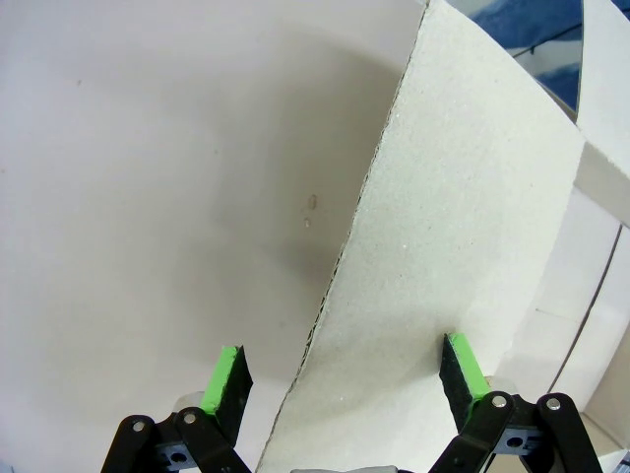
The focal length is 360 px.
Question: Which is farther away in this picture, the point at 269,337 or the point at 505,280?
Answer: The point at 269,337.

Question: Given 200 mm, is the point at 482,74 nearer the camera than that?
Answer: Yes.

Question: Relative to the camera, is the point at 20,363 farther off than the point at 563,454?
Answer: Yes.

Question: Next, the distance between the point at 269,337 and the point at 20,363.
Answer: About 241 mm.

